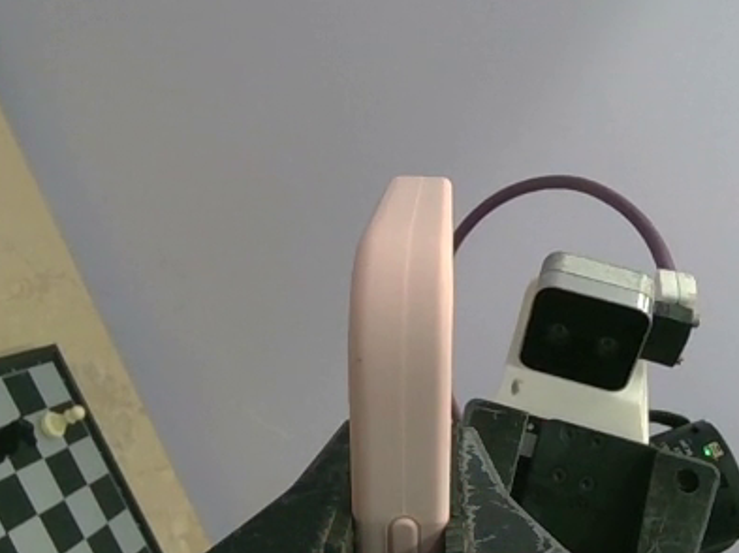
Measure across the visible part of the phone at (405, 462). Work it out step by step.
Real size ~ 1.2 cm
Opposite edges: (352, 462), (448, 462)
Apparent size = 448 - 352 = 96 px
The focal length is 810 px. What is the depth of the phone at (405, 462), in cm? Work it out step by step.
Depth = focal length * real size / apparent size = 810 * 1.2 / 96 = 10.1 cm
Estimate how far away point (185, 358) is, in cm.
86.5
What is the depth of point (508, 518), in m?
0.10
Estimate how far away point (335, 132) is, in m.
0.84
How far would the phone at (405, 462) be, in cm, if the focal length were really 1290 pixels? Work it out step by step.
Depth = focal length * real size / apparent size = 1290 * 1.2 / 96 = 16.1 cm
